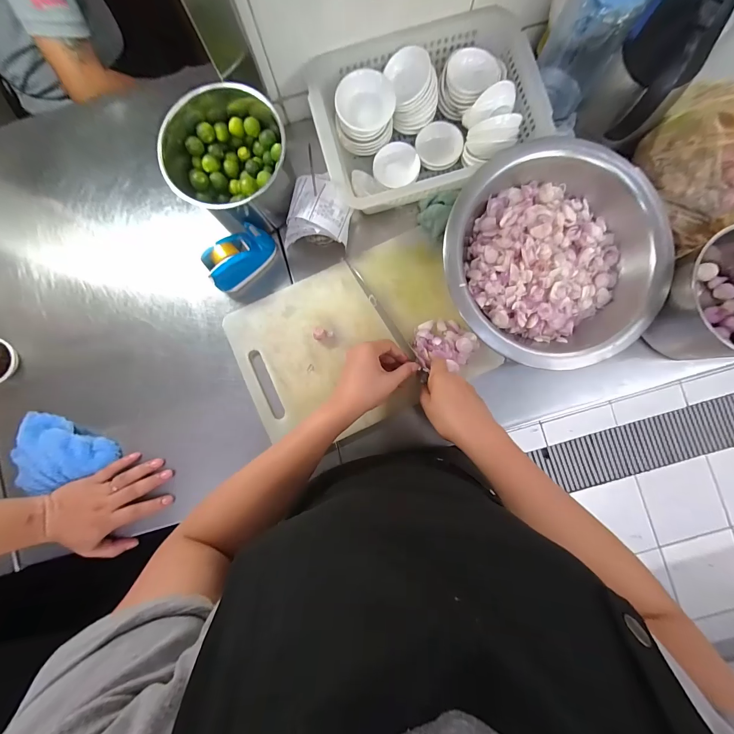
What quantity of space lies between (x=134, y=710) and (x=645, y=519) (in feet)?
5.69

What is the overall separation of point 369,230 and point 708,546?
1774 mm

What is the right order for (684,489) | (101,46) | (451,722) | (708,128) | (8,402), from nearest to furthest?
(451,722) → (708,128) → (8,402) → (101,46) → (684,489)

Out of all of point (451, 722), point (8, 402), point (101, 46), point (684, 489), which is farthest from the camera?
point (684, 489)

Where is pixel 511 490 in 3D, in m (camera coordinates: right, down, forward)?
(0.159, 0.136, 0.363)

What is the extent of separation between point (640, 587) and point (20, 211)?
3.257 ft

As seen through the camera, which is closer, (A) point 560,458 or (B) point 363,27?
(B) point 363,27

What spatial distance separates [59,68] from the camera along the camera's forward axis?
667 millimetres

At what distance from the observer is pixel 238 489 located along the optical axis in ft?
1.21

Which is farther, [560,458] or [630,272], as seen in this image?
[560,458]

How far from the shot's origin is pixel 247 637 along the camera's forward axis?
0.18m

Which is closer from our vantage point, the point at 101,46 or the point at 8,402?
the point at 8,402

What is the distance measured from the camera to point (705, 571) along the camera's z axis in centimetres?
127.2

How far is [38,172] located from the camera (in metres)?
0.57

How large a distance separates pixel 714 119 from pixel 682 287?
0.747 feet

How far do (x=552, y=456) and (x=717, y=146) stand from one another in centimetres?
118.7

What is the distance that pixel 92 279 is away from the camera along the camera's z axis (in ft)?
1.83

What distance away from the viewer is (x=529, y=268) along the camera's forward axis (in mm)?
446

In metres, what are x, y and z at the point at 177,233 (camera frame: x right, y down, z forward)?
(-0.322, -0.227, 0.560)

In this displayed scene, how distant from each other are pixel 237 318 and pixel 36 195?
1.342 ft

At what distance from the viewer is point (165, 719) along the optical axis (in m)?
0.16

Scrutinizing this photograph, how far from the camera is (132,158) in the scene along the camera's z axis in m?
0.58

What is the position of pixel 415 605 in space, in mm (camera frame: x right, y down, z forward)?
(26, 128, 177)
